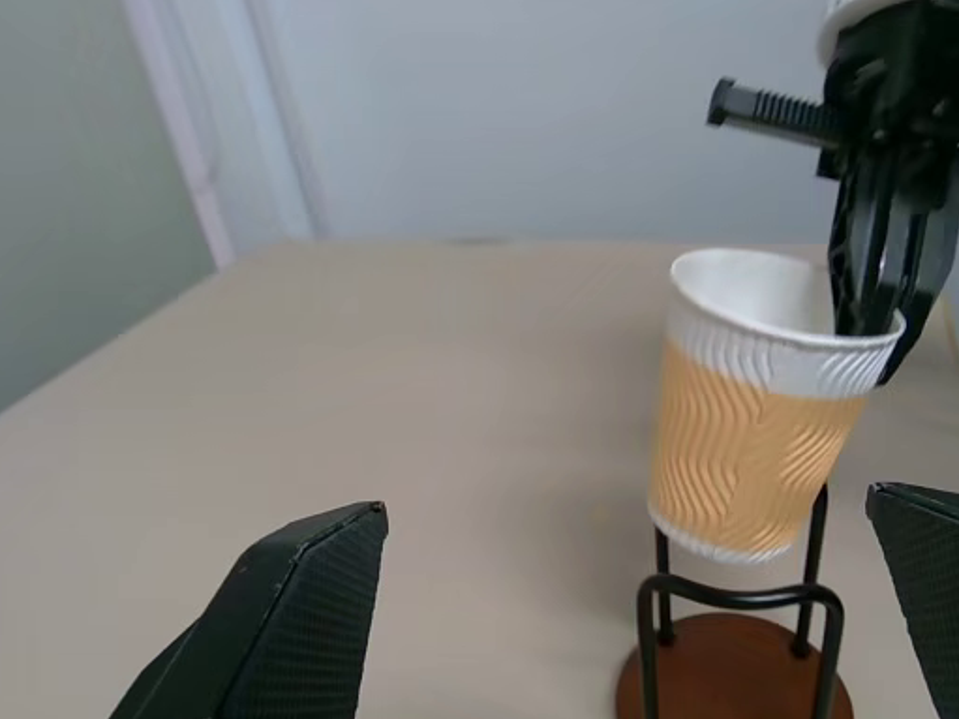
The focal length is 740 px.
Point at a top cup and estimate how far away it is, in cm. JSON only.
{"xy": [766, 391], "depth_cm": 22.3}
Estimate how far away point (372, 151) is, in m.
0.893
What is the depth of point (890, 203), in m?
0.228
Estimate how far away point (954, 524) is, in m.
0.082
